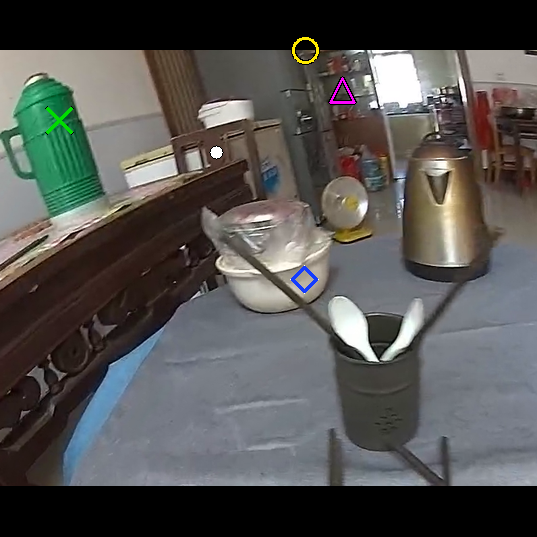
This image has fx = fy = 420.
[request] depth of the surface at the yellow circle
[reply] 3.992 metres
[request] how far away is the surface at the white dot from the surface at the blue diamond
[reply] 1.259 metres
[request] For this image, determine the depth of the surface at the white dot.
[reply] 1.732 metres
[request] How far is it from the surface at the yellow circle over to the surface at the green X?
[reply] 3.969 metres
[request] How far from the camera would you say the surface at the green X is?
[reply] 0.691 metres
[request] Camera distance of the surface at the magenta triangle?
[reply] 4.362 metres
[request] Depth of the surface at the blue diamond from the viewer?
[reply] 0.617 metres
